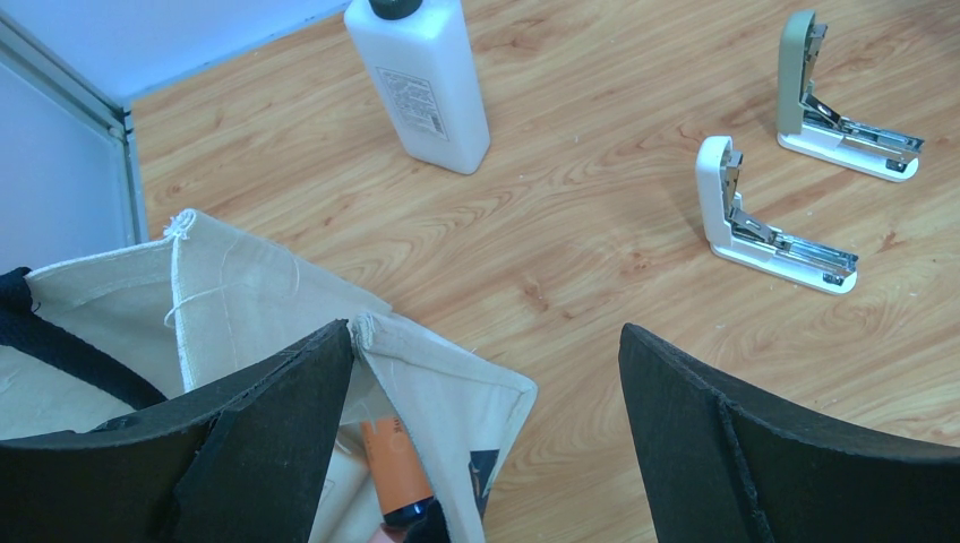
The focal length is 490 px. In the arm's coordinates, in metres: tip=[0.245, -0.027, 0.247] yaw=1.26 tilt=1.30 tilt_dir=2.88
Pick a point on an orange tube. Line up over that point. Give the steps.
Orange tube: pixel (390, 458)
Spot straight below the gripper: (538, 424)
Gap right in the image ~ -0.096 m
Gap up in the image ~ -0.027 m
Image right, in the arm's axes = (cos(yaw), sin(yaw)) = (cos(1.26), sin(1.26)) = (0.306, 0.952)
Image up, in the arm's axes = (-sin(yaw), cos(yaw)) = (-0.952, 0.306)
Move = gap right * image right + gap up * image up = -0.096 * (0.306, 0.952) + (-0.027) * (-0.952, 0.306) = (-0.004, -0.100) m
New position = tip + move = (0.245, -0.027) + (-0.004, -0.100) = (0.241, -0.127) m
Length of the move = sqrt((-0.004)**2 + (-0.100)**2) = 0.100 m
Lined up already (within 0.02 m)? 0.100 >= 0.02, so no
